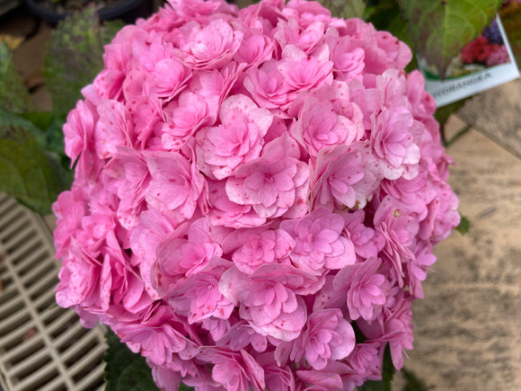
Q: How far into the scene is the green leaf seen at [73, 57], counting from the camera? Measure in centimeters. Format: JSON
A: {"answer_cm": 52.7}
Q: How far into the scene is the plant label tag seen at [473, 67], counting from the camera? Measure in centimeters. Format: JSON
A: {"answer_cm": 53.7}
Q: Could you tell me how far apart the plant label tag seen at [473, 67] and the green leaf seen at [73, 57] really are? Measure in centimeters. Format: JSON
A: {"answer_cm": 28.0}
